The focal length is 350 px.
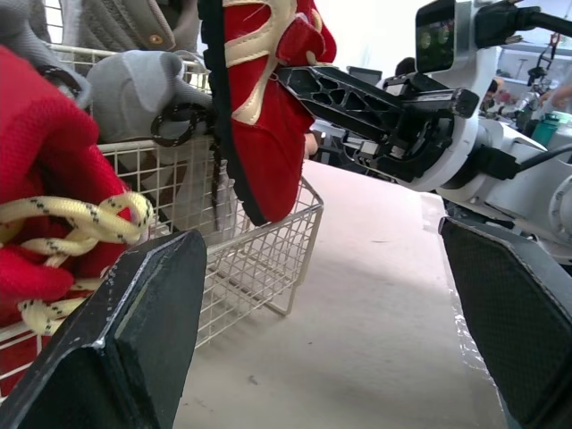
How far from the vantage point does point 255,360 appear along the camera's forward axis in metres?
0.249

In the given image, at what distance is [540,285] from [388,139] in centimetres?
14.6

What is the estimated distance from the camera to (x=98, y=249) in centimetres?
11.0

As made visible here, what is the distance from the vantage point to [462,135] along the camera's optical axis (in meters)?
0.194

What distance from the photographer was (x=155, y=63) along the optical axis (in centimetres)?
18.2

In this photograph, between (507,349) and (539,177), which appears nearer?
(507,349)

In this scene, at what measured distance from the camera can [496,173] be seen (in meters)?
0.216

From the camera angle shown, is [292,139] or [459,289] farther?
[292,139]

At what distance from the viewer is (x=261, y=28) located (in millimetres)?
160

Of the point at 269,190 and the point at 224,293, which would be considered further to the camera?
the point at 224,293

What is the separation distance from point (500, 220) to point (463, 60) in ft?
0.378

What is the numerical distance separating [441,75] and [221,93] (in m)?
0.132

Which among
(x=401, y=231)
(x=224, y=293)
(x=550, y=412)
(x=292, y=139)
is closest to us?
(x=550, y=412)

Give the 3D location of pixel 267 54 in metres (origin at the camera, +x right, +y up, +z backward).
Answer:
(-0.010, 0.075, -0.168)

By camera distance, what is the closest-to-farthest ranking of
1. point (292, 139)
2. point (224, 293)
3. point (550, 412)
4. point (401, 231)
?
point (550, 412) < point (292, 139) < point (224, 293) < point (401, 231)

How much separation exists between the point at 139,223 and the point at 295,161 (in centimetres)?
11.1

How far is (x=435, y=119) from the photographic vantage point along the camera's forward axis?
19.0 centimetres

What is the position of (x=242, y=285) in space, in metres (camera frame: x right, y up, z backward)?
(-0.040, -0.065, -0.314)

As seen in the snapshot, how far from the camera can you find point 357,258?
16.16 inches

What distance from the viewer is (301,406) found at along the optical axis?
222mm

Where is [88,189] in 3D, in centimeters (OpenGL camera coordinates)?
(-6.2, 0.7, -11.0)

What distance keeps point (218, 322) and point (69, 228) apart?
0.618 feet

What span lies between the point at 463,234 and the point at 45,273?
0.108 m
